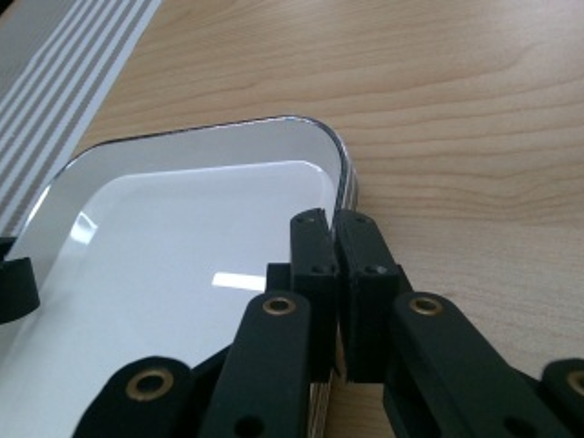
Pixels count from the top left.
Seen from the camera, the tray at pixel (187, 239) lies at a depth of 17.2 cm.
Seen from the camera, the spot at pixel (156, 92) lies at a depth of 26.1 cm.
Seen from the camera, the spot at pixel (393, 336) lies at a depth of 7.0 cm.
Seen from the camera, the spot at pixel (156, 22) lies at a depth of 31.7 cm.
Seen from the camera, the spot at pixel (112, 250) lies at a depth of 18.5 cm.
